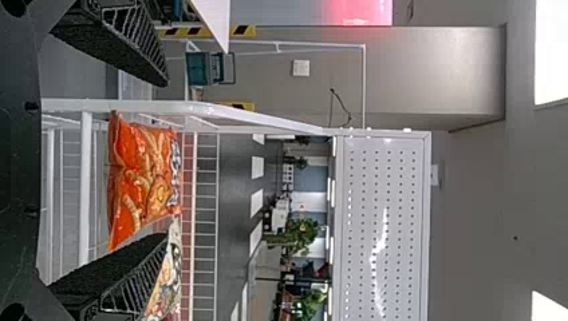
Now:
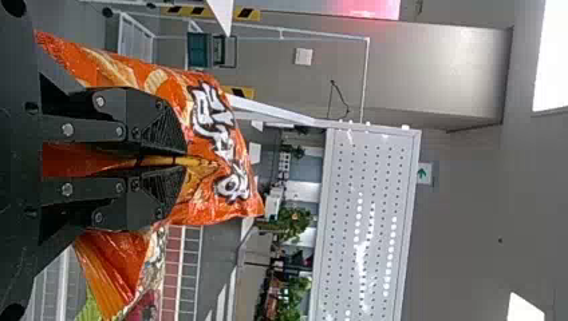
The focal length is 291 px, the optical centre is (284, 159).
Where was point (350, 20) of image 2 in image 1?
[344, 29]
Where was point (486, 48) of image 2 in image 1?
[482, 46]
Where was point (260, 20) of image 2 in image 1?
[255, 36]
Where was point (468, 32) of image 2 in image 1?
[462, 32]
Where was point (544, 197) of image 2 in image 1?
[556, 190]
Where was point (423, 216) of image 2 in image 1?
[433, 218]
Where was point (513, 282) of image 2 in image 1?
[534, 283]
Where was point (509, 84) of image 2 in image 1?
[508, 80]
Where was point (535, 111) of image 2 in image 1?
[536, 105]
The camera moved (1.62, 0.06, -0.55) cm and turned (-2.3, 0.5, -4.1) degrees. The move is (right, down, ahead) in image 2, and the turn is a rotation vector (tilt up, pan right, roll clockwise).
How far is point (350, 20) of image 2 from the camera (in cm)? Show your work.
In image 1: (344, 29)
Lens distortion: small
Corrected for the turn = (344, 29) rotated by (2.3, -0.5, 4.1) degrees = (352, 20)
Shift in x = 352 - 350 = 2 px, too small to triangulate
Estimated depth ≈ 221.6 cm
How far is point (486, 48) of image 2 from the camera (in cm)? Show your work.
In image 1: (482, 46)
Lens distortion: small
Corrected for the turn = (482, 46) rotated by (2.3, -0.5, 4.1) degrees = (489, 48)
Shift in x = 489 - 486 = 3 px, too small to triangulate
Estimated depth ≈ 214.7 cm
